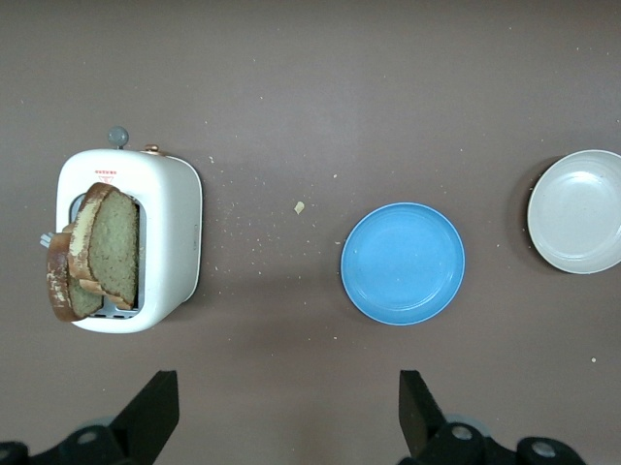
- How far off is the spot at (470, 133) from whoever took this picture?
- About 59.5 cm from the camera.
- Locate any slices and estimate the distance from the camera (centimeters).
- (98, 255), 36.6 cm
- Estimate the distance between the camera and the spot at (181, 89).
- It's roughly 57.4 cm from the lens.
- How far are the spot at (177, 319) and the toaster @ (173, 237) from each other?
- That's roughly 20.7 cm.
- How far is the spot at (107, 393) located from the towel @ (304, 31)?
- I'd need a view that shows the towel, and this one doesn't.
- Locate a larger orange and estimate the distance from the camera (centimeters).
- I don't see any larger orange in this image.
